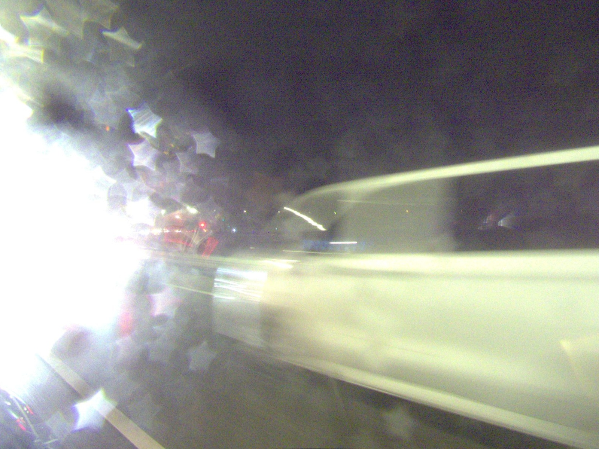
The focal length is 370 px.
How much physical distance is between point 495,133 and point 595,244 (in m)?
0.80

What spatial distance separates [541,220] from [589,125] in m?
0.57

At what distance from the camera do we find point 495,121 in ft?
7.38

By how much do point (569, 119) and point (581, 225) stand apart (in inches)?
24.0

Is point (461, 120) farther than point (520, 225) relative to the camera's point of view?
Yes

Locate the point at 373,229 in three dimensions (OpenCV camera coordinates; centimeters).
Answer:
(59, 4, 295)

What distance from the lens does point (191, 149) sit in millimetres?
2679

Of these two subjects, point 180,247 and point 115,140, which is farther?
point 180,247

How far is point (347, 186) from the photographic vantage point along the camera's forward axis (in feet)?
9.81

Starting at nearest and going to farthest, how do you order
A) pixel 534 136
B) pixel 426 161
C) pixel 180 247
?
pixel 534 136 < pixel 426 161 < pixel 180 247

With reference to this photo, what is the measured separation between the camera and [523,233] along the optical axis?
2.21 meters

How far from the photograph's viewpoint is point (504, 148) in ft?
7.68

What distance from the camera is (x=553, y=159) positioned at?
2.20 metres

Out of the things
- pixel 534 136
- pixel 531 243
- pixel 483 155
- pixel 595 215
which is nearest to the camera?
pixel 595 215

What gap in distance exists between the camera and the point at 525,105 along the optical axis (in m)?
2.05

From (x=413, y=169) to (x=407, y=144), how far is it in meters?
0.30

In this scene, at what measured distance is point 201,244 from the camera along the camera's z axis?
55.0 feet

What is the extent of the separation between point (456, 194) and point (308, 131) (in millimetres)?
1208

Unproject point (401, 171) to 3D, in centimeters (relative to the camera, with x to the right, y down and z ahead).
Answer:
(81, -41, 293)

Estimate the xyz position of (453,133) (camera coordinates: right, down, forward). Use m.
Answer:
(1.07, -0.61, 2.54)

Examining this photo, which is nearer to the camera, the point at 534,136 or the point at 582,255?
the point at 582,255

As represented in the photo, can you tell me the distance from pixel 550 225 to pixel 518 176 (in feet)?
1.29

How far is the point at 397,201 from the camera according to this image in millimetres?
2846
